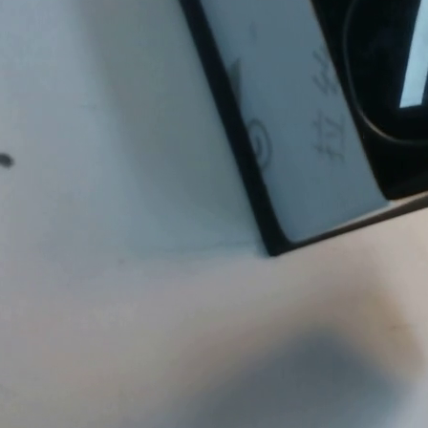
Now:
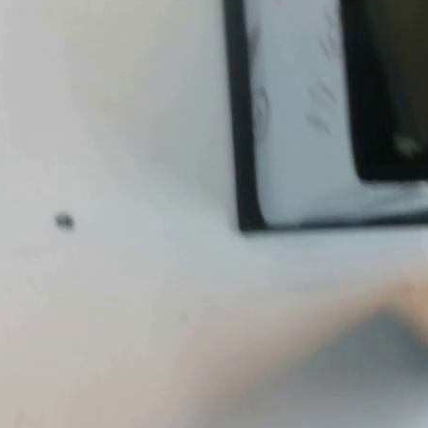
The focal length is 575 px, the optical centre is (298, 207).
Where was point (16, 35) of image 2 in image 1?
out of view
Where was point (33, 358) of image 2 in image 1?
out of view
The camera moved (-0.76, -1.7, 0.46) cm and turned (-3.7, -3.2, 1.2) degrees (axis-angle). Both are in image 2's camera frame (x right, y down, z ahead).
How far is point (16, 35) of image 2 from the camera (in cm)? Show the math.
In image 1: out of view, so can't triangulate
Depth by eye ≈ 9.9 cm
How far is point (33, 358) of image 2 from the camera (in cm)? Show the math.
In image 1: out of view, so can't triangulate
Depth by eye ≈ 8.9 cm
